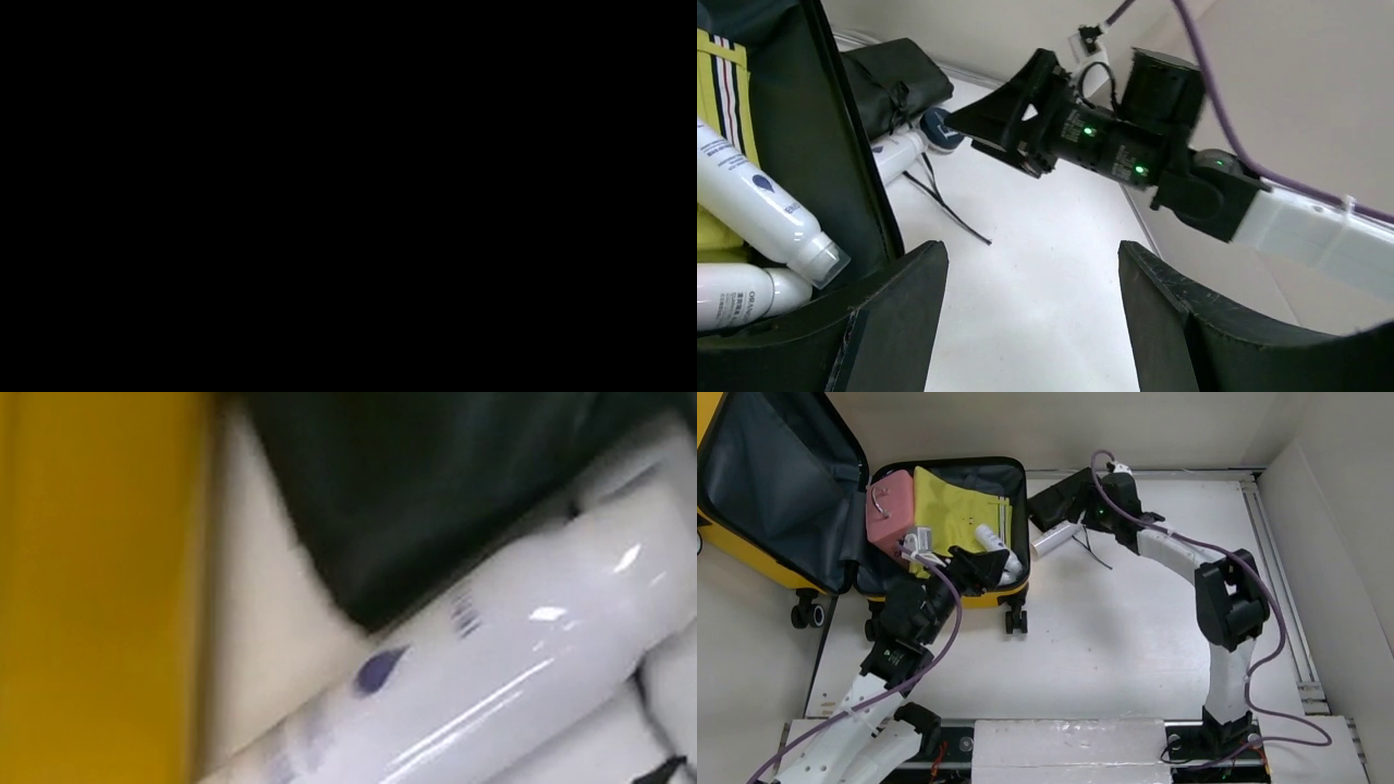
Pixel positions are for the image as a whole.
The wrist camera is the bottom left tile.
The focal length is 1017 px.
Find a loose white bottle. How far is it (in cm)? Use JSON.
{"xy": [457, 695], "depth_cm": 23.2}
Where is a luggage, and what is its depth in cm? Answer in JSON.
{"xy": [60, 452], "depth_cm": 24.9}
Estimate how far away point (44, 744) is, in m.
0.25
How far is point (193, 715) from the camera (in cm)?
30.3
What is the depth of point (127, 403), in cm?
26.9
